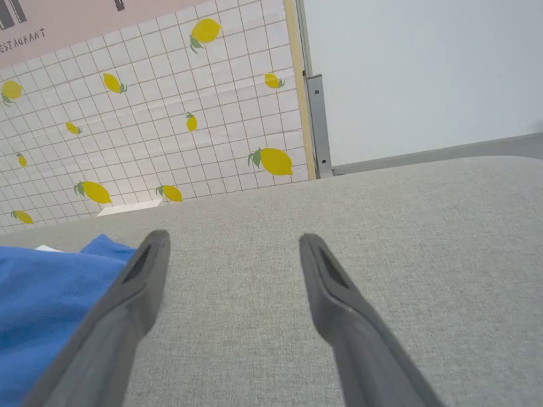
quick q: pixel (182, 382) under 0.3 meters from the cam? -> yep
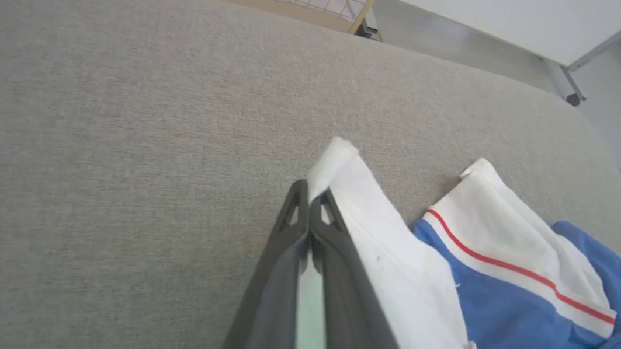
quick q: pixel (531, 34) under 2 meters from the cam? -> yep
